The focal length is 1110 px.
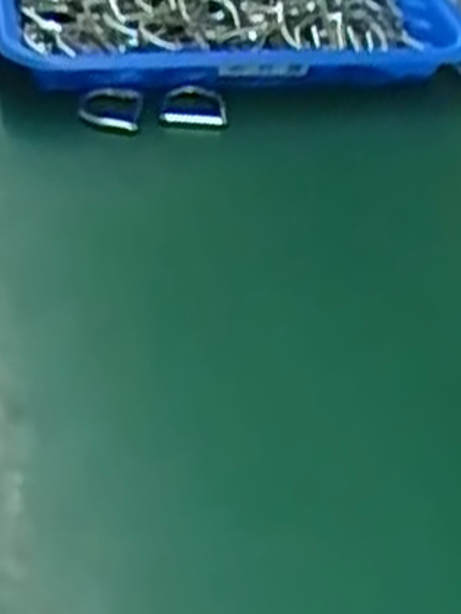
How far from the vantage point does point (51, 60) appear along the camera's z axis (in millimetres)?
528

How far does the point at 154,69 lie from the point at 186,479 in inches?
9.34

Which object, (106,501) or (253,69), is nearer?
(106,501)

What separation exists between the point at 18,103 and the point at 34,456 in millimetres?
220

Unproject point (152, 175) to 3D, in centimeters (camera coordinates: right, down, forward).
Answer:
(-3.7, -6.2, 52.7)

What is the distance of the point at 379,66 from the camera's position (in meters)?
0.574

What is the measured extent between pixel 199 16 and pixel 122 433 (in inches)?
10.43

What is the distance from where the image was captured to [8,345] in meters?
0.419

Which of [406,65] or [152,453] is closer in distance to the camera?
[152,453]

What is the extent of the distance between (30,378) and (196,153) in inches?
6.76

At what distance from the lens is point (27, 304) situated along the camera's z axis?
44.6 centimetres

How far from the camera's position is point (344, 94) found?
56.6 cm

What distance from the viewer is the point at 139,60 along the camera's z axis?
539 millimetres

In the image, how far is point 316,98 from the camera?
0.563m

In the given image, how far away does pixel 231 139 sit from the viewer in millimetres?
539

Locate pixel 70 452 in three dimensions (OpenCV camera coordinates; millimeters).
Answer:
(-56, 51, 384)

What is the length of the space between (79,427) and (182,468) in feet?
0.132

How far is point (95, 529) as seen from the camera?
35.6cm

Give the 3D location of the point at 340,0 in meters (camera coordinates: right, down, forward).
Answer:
(0.058, -0.161, 0.592)

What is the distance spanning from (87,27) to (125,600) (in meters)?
0.322
